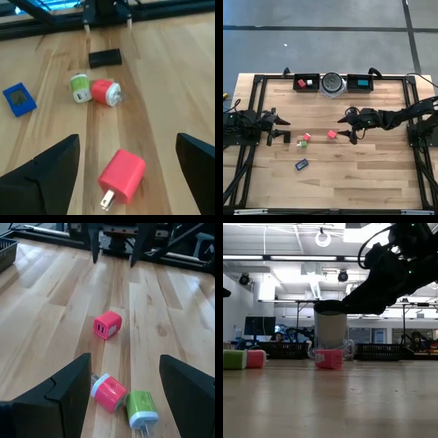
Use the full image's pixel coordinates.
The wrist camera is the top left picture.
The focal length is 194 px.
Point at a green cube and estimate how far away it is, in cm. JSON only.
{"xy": [79, 88], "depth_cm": 28.5}
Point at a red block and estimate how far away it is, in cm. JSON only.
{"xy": [105, 92], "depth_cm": 27.4}
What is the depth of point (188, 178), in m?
0.093
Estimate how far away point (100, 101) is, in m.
0.290
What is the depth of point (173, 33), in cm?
42.5
